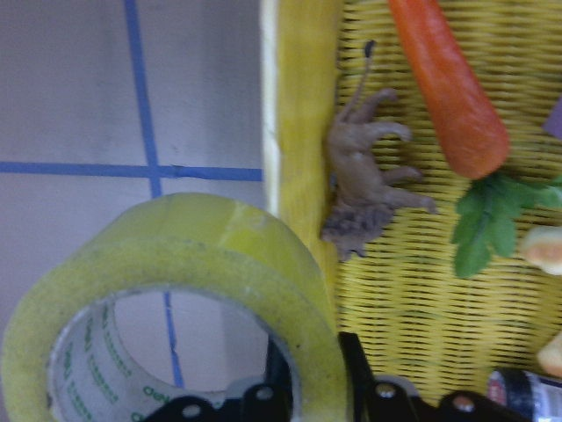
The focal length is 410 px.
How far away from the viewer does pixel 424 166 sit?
0.282m

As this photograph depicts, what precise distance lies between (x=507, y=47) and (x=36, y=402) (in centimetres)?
29.0

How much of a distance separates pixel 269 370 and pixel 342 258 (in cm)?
15.6

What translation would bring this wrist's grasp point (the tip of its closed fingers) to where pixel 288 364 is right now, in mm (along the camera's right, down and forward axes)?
(-10, -13, -40)

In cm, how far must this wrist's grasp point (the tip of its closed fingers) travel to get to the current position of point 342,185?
13.6

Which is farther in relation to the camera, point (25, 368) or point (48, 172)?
point (48, 172)

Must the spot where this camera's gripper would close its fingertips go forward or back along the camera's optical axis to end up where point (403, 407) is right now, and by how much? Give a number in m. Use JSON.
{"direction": "back", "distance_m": 0.055}

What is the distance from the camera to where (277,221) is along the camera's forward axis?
0.151m

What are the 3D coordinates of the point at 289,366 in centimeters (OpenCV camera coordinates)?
(0.2, 4.5, 12.0)

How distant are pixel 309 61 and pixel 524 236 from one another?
183 mm

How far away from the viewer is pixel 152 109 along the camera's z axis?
12.34 inches

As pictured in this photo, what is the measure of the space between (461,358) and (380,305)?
76mm

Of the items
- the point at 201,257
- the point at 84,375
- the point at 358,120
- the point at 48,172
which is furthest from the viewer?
the point at 48,172

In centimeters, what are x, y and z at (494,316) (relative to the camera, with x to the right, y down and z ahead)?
(15.9, 7.8, 30.4)

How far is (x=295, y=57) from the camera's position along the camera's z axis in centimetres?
23.3

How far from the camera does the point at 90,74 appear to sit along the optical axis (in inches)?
12.36

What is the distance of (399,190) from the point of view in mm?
261

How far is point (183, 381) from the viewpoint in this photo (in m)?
0.397

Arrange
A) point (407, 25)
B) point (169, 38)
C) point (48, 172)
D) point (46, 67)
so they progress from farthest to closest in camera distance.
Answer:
point (48, 172)
point (46, 67)
point (169, 38)
point (407, 25)

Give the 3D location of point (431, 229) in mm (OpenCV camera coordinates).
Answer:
(108, 12, 294)

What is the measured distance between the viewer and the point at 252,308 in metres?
0.115

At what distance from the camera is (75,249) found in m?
0.372

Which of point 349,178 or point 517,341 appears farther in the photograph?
point 517,341

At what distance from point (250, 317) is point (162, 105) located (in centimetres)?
23.9

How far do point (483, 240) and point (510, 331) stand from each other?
0.327ft

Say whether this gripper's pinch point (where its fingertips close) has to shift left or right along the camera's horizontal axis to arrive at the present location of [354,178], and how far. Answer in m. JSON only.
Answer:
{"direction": "right", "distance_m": 0.034}

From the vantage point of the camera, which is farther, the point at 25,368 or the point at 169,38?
the point at 169,38
